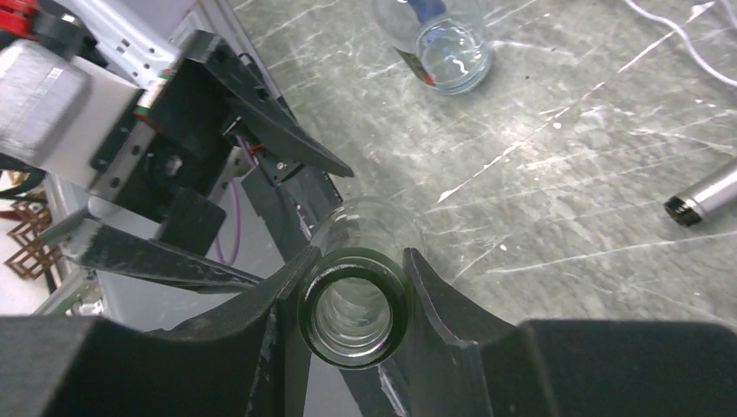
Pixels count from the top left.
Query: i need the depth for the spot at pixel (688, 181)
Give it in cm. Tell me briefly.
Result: The depth of the spot at pixel (688, 181) is 35.0 centimeters.
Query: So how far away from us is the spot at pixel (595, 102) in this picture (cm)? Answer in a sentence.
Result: Relative to the camera, the spot at pixel (595, 102) sits at a depth of 38.9 centimeters.
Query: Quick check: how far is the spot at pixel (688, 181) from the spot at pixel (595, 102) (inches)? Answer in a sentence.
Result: The straight-line distance between the spot at pixel (688, 181) and the spot at pixel (595, 102) is 4.5 inches.
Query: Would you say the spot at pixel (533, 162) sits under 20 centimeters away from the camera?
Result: No.
